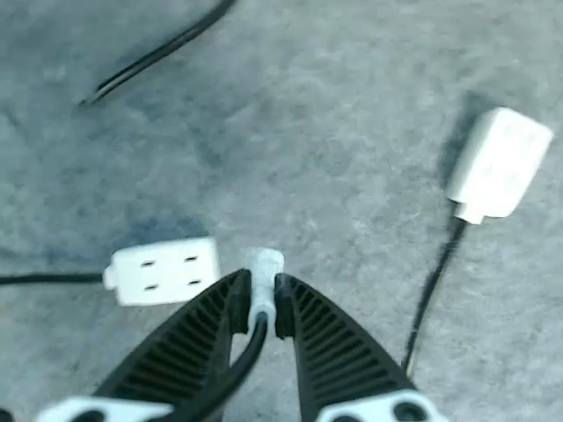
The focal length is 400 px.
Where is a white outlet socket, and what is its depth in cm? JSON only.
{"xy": [163, 270], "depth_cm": 19.6}
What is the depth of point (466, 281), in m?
0.212
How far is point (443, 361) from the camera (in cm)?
21.3
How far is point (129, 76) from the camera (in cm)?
20.9
